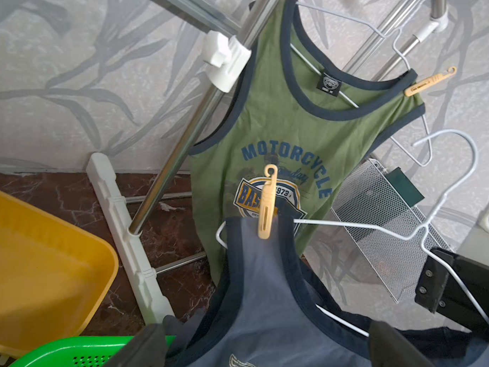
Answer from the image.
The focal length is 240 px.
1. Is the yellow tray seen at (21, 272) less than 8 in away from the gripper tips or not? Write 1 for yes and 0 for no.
0
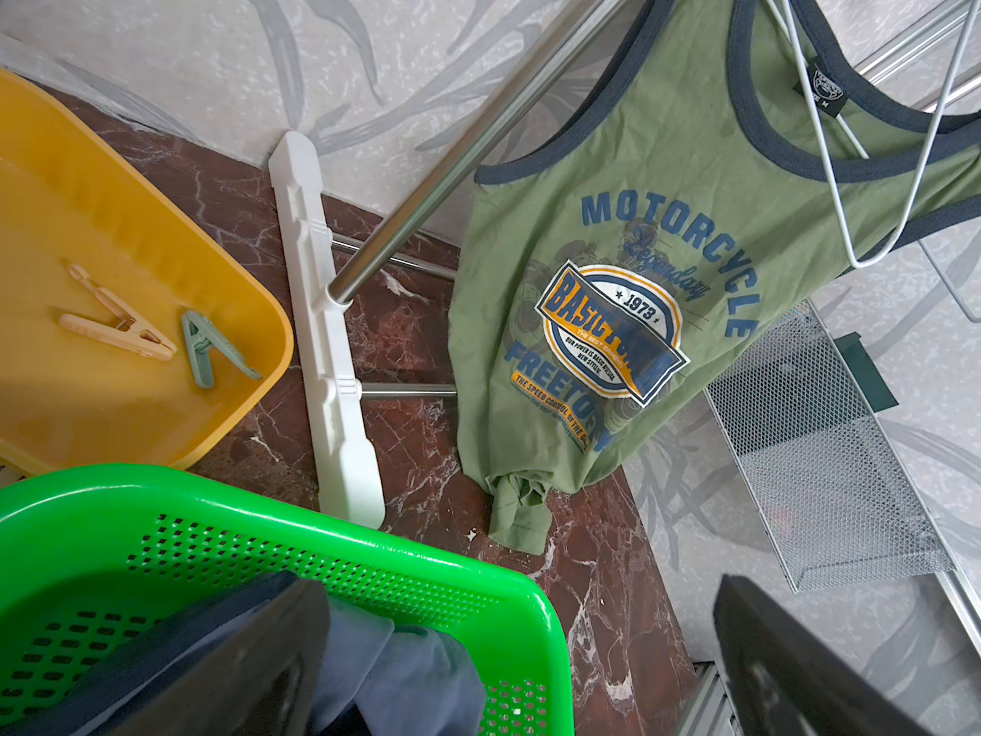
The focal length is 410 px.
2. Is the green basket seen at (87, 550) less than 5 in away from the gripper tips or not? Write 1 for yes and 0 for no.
0
